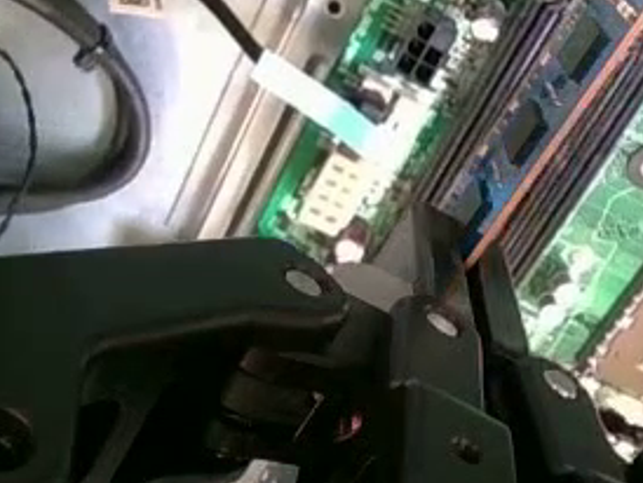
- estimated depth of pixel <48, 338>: 82 millimeters
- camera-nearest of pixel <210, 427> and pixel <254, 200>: pixel <210, 427>
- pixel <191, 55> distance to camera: 241 millimeters
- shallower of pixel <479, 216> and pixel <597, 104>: pixel <479, 216>
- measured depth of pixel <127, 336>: 87 millimeters
